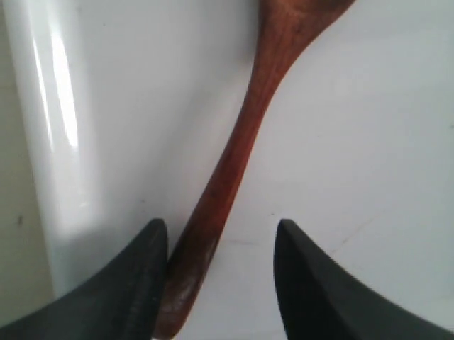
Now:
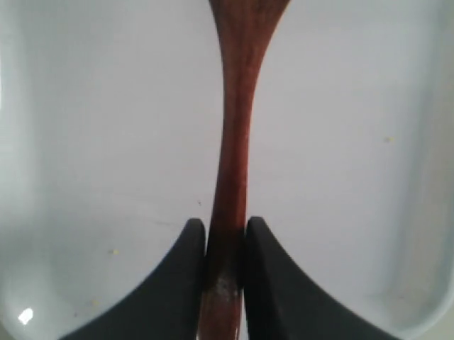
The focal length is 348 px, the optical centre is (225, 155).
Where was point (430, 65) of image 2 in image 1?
out of view
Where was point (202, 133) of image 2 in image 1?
[268, 145]
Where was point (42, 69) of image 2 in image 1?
[102, 98]
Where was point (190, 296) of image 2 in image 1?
on the gripper
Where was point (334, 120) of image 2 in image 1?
[398, 115]
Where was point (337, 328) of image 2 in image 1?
on the gripper
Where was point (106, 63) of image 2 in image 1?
[166, 84]
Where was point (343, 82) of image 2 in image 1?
[403, 75]
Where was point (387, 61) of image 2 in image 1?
[442, 50]
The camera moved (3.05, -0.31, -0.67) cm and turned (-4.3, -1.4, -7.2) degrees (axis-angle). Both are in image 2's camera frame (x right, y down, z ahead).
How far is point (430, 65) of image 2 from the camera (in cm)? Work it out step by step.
In image 1: out of view, so can't triangulate
Depth ~ 14.7 cm
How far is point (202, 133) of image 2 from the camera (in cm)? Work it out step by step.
In image 1: (268, 145)
Lens distortion: small
With the camera's turn undone = (268, 145) rotated by (4.3, 1.4, 7.2) degrees = (279, 125)
Parallax in x = 279 - 202 = 77 px
Pixels from centre = 279 - 225 = 54 px
Depth = (focal length * move right - pixels from centre * move ahead) / parallax = (348 * 3.05 - 54 * (-0.67)) / 77 = (1061.4 - (-36.18)) / 77 = 1097.58 / 77 = 14.3 cm
